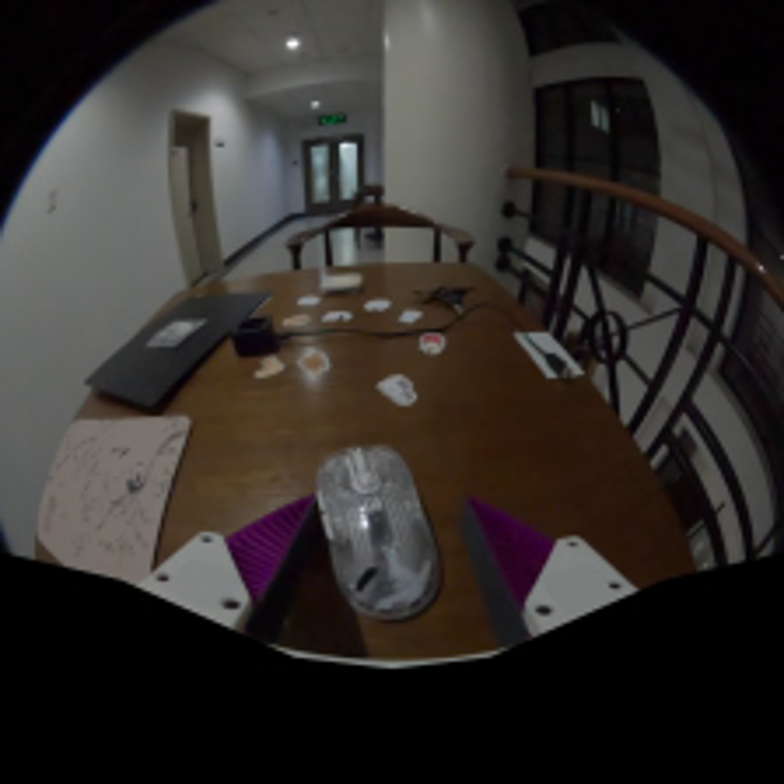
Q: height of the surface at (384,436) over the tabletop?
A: 0 inches.
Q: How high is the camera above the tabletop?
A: 8 inches.
